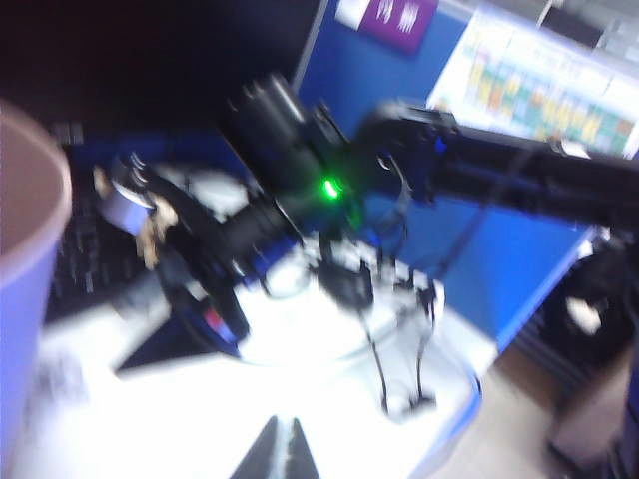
Of point (605, 366) and point (350, 46), which is a longer way from the camera?

Point (605, 366)

Looking at this photo, what's the depth of point (463, 242)?

Roughly 77.7 centimeters

Give me the range from the camera to point (146, 99).

Roughly 49.7 centimeters

how far away is point (376, 292) from the camera in this shot

Roughly 73.3 centimeters

please estimate depth for point (127, 448)

Roughly 37.0 centimeters

Looking at this photo, what's the depth of point (141, 220)?

Roughly 31.5 centimeters

How distant is point (146, 99) from point (141, 220)?

Roughly 23.9 centimeters

